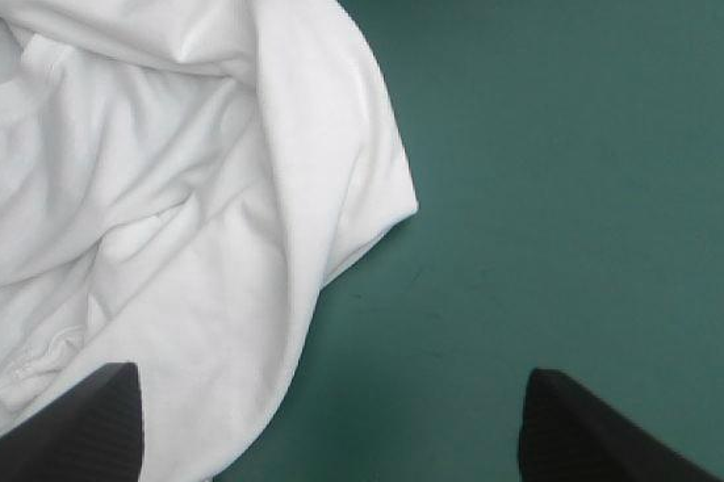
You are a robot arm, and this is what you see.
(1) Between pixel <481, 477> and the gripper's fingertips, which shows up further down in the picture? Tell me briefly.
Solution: In the picture, pixel <481, 477> appears further down.
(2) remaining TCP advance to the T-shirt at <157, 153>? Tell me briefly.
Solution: 27.6 centimeters or so.
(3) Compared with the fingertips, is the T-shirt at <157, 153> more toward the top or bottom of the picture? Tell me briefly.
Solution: The T-shirt at <157, 153> is closer to the top edge than the fingertips.
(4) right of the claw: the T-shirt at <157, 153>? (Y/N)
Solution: N.
